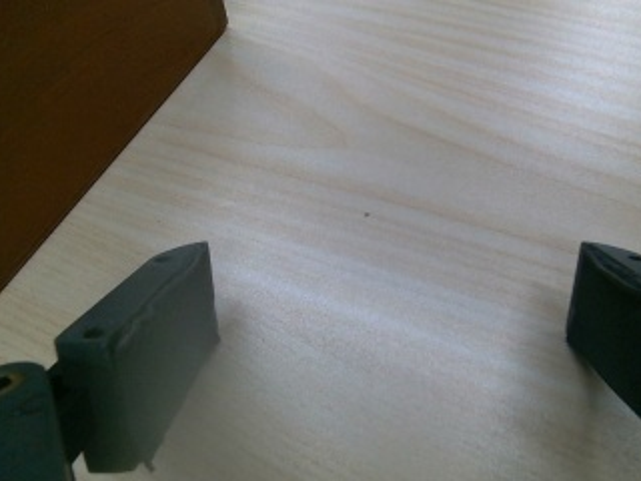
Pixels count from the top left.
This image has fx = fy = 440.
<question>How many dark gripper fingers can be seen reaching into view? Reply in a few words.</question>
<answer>Two gripper fingers.</answer>
<question>From the camera, how far is the spot at (41, 111) in meters?</question>
<answer>0.138 m</answer>
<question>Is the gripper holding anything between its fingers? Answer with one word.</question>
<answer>No</answer>
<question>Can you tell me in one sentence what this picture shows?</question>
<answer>Two dark gripper fingers are held open over a pale wood-grain surface, with part of a dark brown object in the upper left corner.</answer>
